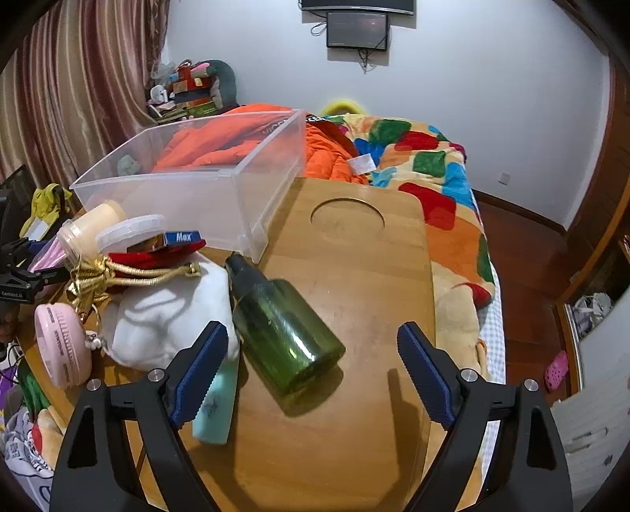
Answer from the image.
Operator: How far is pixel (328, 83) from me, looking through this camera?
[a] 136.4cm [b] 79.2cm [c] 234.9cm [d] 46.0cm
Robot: [a]
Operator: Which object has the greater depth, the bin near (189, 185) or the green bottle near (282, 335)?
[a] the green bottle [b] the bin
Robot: [b]
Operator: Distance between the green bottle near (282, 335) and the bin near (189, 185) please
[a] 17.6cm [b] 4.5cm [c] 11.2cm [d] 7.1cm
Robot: [c]
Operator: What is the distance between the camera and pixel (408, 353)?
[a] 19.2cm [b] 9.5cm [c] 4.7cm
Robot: [b]
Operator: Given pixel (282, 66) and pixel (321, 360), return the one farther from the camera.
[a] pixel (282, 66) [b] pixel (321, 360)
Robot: [a]
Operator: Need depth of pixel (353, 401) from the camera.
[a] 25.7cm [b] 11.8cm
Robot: [b]
